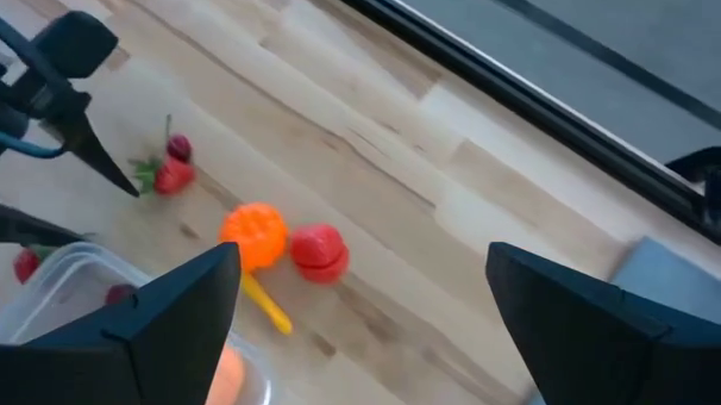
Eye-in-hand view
end effector aim correction toward the red fruit at column 26, row 261 - 24.3cm left / 9.2cm down
the orange fruit at column 254, row 228 forward offset from the jaw tips along the tool axis - 16.6cm
the grey-blue cloth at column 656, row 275 forward distance from tips along the tool axis - 17.8cm
forward gap from the jaw tips along the tool axis to the red fruit at column 26, row 261 - 15.3cm
the grey-blue cloth lateral position vs fingertips - 25.0cm right
lateral correction for the orange fruit at column 254, row 228 - left
